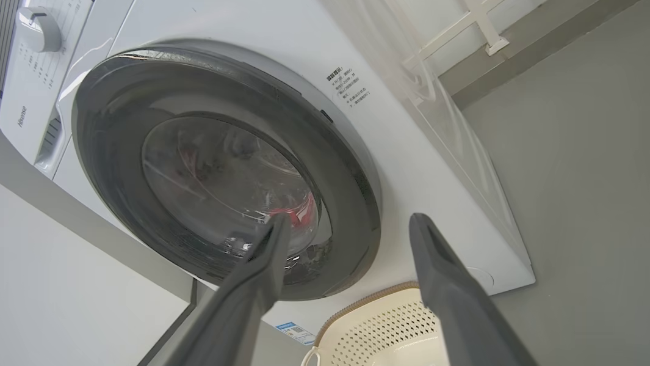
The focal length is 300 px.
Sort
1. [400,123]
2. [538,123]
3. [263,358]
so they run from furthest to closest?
[263,358]
[538,123]
[400,123]

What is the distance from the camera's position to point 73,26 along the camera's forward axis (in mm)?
365

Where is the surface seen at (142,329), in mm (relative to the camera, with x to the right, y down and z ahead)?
(-833, 668, 1404)

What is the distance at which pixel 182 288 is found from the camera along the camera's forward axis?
1454mm

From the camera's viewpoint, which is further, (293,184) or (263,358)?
(263,358)

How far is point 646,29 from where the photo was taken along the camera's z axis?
607 mm

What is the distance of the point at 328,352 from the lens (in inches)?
21.82

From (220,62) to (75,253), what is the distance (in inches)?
56.31

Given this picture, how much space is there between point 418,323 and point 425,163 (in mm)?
333

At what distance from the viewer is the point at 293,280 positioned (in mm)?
523

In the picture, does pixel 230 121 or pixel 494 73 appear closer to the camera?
pixel 230 121

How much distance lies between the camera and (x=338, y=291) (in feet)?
1.637

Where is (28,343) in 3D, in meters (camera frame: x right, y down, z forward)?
(-1.274, 0.690, 1.288)

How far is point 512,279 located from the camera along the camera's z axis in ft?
1.456

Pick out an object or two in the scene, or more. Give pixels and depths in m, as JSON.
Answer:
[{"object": "pale wall panel", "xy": [30, 296], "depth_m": 1.264}]

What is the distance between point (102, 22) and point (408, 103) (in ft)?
1.234

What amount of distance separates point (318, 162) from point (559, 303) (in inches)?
16.34

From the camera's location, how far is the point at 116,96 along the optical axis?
356 mm
